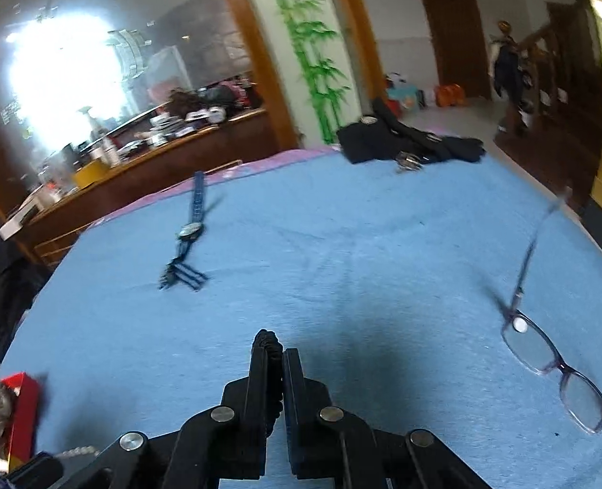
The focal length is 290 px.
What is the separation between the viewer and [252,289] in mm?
293

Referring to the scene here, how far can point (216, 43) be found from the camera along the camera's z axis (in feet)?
2.185

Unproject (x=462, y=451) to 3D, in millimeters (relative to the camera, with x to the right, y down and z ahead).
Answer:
(107, 123, 128)

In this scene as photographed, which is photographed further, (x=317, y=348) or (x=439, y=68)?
(x=439, y=68)

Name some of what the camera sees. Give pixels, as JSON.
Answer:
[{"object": "black braided bracelet", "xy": [271, 345]}]

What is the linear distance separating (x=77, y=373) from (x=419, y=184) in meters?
0.507

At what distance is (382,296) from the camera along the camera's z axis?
0.249 m

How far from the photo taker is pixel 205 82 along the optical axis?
73.2cm

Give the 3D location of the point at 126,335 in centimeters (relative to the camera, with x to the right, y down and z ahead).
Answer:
(-19.6, 9.9, 27.6)

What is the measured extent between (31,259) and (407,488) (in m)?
1.515

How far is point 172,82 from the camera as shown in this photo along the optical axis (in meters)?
0.724

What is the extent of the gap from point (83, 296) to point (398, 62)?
4.267m

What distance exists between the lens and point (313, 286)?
0.910 feet

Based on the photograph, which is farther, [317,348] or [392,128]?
[392,128]

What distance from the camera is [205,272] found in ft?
1.099

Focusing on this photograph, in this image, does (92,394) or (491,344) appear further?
(92,394)

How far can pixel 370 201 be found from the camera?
378mm

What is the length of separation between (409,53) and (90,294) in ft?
14.306
